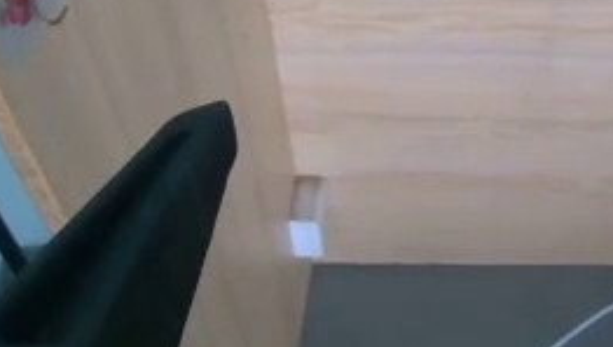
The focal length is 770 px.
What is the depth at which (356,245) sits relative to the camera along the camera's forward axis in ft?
3.94

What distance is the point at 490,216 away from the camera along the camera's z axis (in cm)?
112.1

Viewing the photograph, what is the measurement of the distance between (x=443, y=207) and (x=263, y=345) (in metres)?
0.34

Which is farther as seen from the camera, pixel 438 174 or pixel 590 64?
pixel 438 174

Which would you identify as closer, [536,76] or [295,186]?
[536,76]

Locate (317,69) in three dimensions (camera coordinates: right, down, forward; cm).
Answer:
(1.6, -12.3, 94.7)

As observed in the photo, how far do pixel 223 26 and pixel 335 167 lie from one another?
388 millimetres

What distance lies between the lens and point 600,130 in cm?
97.2

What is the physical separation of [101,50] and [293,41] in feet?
1.47

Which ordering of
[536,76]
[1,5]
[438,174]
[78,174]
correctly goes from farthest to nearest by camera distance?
[438,174] > [536,76] > [78,174] > [1,5]

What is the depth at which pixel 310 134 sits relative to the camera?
1.03 metres

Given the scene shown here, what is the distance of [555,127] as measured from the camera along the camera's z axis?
0.98 meters

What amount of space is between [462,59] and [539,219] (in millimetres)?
331

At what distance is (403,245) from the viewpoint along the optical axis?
1192 mm

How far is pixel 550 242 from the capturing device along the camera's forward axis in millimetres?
1157

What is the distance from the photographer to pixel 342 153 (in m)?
1.05

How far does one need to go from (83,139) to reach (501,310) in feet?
2.65

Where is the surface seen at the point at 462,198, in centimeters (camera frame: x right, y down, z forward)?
(22.4, 3.8, 109.9)

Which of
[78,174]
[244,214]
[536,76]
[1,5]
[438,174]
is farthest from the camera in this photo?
[438,174]

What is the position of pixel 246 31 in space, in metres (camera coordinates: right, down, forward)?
(-0.056, -0.141, 0.805)

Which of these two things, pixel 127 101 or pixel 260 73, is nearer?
pixel 127 101

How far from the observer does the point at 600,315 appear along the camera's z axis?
1.11 m

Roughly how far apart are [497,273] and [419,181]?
8.49 inches
